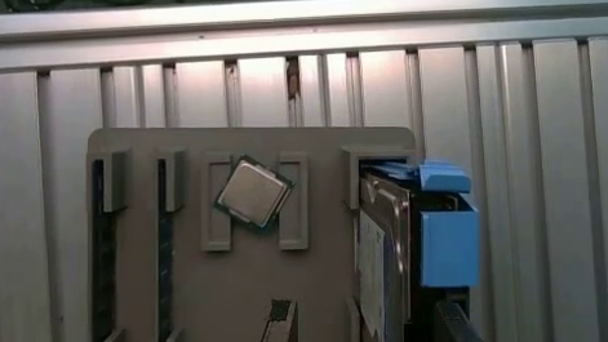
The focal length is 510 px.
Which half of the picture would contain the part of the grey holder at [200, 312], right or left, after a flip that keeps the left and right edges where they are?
Left
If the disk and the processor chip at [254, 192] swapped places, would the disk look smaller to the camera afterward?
Yes
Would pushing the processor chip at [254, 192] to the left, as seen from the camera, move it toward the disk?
No
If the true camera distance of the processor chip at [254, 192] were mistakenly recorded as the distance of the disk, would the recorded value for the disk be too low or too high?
Too high
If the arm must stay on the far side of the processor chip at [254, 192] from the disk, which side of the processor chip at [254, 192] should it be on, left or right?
Left
